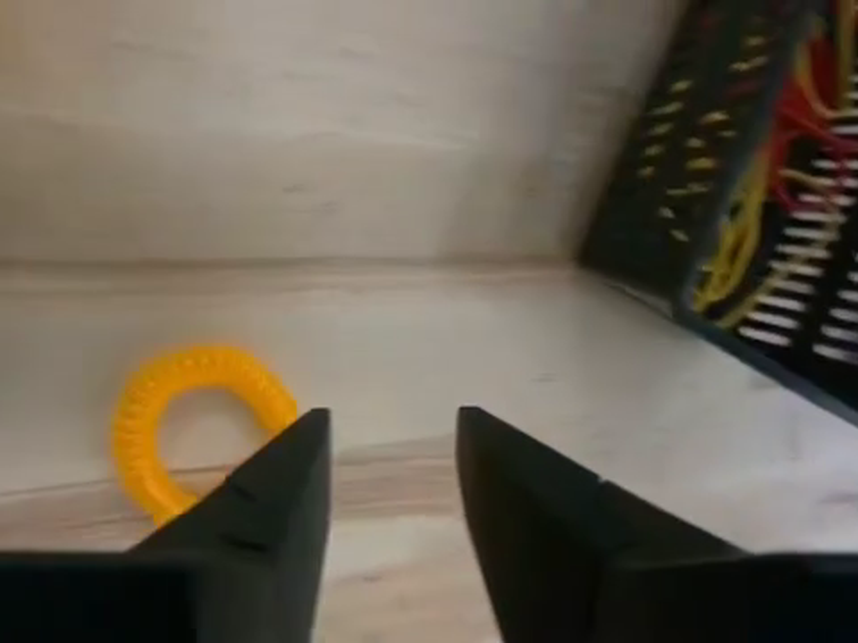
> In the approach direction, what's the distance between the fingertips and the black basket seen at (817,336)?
8.7 centimetres.
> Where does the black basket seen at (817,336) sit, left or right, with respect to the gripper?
Right.
